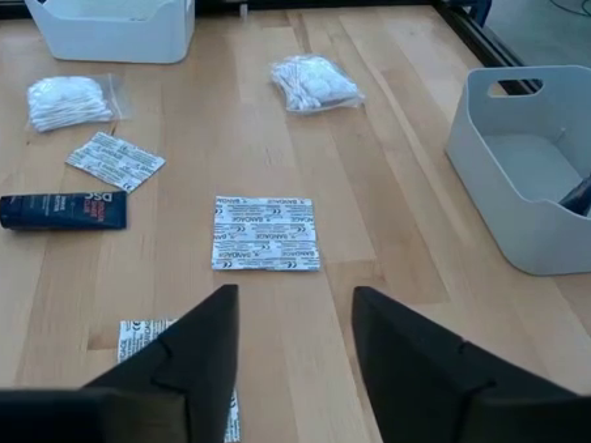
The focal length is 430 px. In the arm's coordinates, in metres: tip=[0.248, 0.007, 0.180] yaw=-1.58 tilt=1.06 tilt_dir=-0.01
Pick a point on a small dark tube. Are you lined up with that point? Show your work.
Small dark tube: pixel (72, 211)
Spot straight below the gripper: below the picture
Error right in the picture ≈ -0.175 m
Error up in the picture ≈ 0.196 m
Picture right, in the arm's axes = (cos(yaw), sin(yaw)) = (cos(-1.58), sin(-1.58)) = (-0.009, -1.000)
Picture up, in the arm's axes = (-sin(yaw), cos(yaw)) = (1.000, -0.009)
Move = error right * picture right + error up * picture up = -0.175 * (-0.009, -1.000) + 0.196 * (1.000, -0.009) = (0.198, 0.173) m
Goal = tip + move = (0.248, 0.007) + (0.198, 0.173) = (0.446, 0.180) m
Distance to move = sqrt(0.198^2 + 0.173^2) = 0.263 m
Lined up (within 0.02 m)? 0.263 >= 0.02, so no
